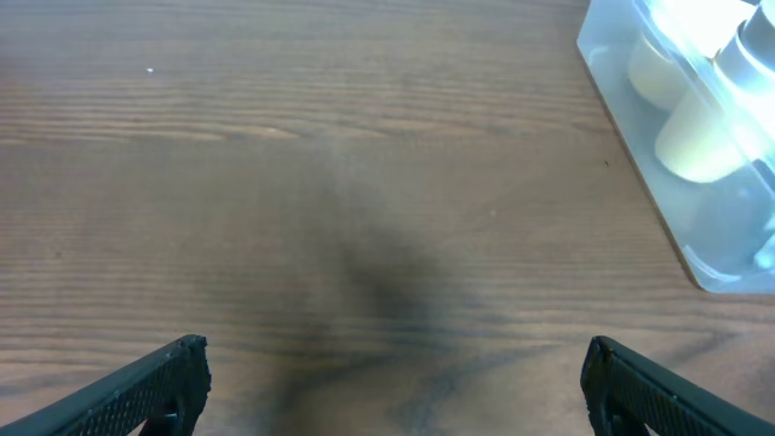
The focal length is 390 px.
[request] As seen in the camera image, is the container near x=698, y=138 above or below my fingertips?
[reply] above
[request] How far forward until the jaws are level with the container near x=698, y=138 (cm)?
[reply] 19.7
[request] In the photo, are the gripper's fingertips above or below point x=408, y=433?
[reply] above
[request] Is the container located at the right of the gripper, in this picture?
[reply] yes
